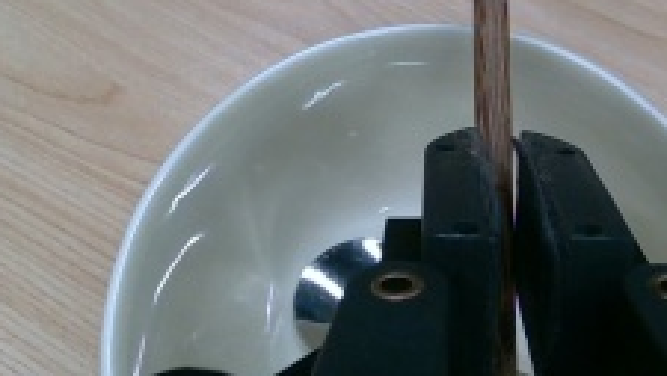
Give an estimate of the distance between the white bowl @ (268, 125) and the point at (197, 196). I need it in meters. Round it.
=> 0.02
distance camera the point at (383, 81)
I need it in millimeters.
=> 149
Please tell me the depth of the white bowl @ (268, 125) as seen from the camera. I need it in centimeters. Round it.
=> 15
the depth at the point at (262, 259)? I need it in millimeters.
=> 165
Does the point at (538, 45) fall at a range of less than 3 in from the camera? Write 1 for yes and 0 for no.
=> 0
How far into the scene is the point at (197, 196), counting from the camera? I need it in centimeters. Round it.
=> 14
